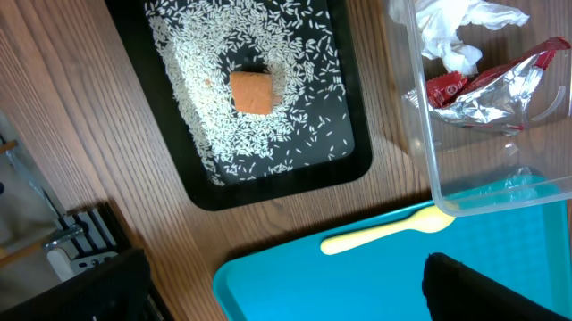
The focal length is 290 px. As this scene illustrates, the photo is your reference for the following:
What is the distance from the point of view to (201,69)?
0.284 meters

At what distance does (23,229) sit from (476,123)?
6.309ft

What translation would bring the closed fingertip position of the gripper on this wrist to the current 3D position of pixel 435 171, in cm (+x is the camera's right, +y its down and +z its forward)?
(11.0, -2.6, 11.7)

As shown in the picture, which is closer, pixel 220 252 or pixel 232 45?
pixel 232 45

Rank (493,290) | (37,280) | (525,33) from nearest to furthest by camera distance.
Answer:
(493,290) < (525,33) < (37,280)

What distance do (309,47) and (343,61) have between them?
3.5 cm

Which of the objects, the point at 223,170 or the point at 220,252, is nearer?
the point at 223,170

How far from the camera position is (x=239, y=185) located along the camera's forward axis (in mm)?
327

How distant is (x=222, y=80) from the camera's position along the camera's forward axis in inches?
11.28

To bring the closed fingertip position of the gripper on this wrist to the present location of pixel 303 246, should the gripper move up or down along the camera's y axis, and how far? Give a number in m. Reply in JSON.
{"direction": "down", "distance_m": 0.070}

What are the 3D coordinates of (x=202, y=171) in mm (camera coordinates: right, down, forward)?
(-93, 11, 321)

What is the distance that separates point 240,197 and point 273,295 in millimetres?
161

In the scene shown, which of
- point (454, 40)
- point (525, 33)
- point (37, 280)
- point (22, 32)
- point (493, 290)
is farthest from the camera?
point (37, 280)

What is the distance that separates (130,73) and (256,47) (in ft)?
0.436

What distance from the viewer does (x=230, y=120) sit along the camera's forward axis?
301mm

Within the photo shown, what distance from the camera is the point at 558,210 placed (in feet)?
1.024

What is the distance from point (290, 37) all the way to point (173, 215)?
0.244m

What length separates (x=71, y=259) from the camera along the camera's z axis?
0.349 metres

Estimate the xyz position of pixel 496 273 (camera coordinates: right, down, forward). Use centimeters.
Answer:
(25.8, 13.8, 35.4)

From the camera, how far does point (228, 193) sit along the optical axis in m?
0.321

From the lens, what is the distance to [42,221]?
141.0cm

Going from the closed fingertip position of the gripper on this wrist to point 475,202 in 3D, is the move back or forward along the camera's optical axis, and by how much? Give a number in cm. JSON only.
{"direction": "forward", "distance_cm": 13.6}

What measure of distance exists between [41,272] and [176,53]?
182.6cm

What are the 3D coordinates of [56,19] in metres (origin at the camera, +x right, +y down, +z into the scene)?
(-0.223, -0.138, 0.278)

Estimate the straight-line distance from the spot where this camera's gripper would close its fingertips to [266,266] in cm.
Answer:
29.2

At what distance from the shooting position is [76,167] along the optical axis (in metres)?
0.333

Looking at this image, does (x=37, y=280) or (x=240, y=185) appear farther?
(x=37, y=280)
